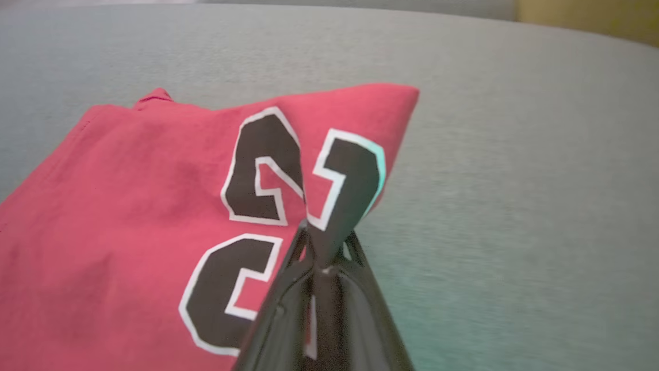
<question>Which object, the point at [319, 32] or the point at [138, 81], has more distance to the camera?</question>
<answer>The point at [319, 32]</answer>
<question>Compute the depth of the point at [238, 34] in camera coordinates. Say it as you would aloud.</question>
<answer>Thirty centimetres</answer>
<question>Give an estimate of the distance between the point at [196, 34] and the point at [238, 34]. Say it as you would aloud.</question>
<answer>Five centimetres</answer>
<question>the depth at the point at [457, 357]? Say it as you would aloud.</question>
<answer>Fourteen centimetres</answer>
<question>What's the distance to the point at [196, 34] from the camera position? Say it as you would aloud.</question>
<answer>Thirty centimetres</answer>
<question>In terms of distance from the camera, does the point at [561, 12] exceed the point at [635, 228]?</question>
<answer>Yep</answer>
